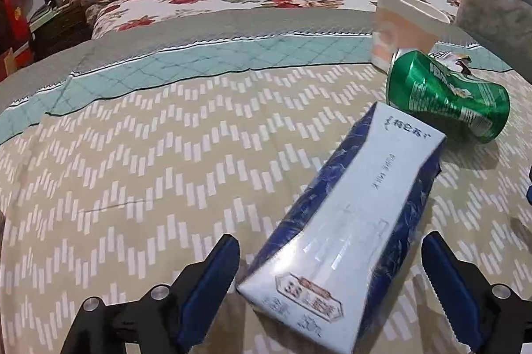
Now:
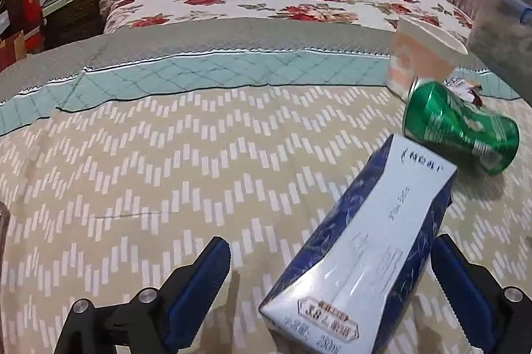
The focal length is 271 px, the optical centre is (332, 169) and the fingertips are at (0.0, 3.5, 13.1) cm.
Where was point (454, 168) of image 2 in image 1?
[442, 136]
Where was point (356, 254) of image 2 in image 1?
[337, 225]
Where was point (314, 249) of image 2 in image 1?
[292, 222]
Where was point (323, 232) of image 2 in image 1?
[302, 204]
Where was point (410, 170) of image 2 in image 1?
[395, 138]
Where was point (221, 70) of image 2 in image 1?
[204, 60]
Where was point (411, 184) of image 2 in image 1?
[396, 151]
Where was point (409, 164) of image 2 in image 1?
[393, 132]
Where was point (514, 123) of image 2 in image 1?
[504, 89]
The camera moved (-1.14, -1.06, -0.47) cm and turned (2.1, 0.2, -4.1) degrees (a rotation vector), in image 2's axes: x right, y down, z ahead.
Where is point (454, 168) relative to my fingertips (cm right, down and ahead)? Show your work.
In image 1: (442, 136)
Lens distortion: too large to triangulate
Depth ~ 14.6 cm
Right of the camera ~ 7.1 cm
Down from the camera ~ 0.0 cm
Offset = (right, down, depth) - fingertips = (7.1, 0.0, 14.6) - (0.0, 3.5, 13.1) = (7.1, -3.5, 1.5) cm
Is that point where the fingertips would close? no
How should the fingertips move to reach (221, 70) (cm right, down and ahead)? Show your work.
In image 1: (204, 60)
Lens distortion: too large to triangulate
Depth ~ 25.1 cm
Right of the camera ~ -11.5 cm
Down from the camera ~ -10.2 cm
Offset = (right, down, depth) - fingertips = (-11.5, -10.2, 25.1) - (0.0, 3.5, 13.1) = (-11.5, -13.7, 12.0) cm
Is that point where the fingertips would close? no
